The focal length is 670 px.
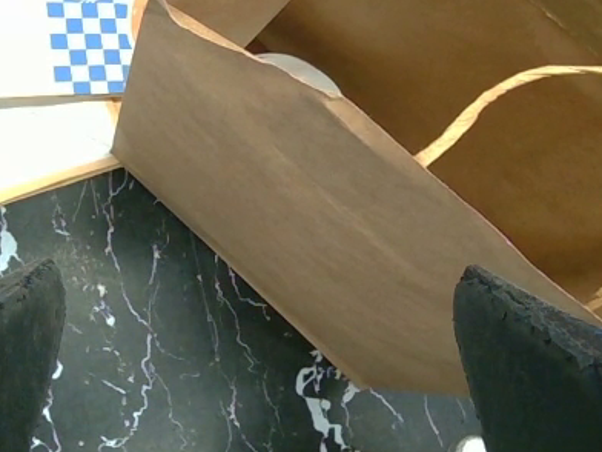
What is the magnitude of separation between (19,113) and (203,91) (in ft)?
0.88

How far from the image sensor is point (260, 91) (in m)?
0.21

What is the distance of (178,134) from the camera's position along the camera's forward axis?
11.68 inches

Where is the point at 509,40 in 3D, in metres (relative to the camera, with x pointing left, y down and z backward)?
(-0.094, -0.084, -0.303)

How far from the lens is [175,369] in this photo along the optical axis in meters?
0.47

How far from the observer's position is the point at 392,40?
352 millimetres

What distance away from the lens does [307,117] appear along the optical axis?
203 mm

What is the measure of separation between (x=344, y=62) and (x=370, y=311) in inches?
6.26

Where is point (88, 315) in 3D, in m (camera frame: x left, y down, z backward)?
(0.146, 0.061, -0.451)

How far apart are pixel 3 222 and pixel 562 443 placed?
0.42 metres

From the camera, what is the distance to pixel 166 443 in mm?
457

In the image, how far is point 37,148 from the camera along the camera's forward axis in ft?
1.47

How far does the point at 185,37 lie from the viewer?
0.662 ft

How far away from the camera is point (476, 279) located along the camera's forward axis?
0.448ft

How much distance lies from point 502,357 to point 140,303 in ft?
1.23

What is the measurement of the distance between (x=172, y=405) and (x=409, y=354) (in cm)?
19.4

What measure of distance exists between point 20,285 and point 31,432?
29mm

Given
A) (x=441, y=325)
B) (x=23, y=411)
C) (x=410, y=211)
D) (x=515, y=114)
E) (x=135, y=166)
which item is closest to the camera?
(x=23, y=411)

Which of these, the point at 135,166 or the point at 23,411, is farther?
the point at 135,166

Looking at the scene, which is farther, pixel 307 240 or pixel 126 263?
pixel 126 263

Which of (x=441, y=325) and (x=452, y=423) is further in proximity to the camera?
(x=452, y=423)

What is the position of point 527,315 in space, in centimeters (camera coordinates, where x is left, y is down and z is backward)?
(-3.7, 1.5, -11.1)

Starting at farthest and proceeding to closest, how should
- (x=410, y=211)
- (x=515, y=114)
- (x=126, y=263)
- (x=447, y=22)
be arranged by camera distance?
(x=126, y=263) → (x=515, y=114) → (x=447, y=22) → (x=410, y=211)
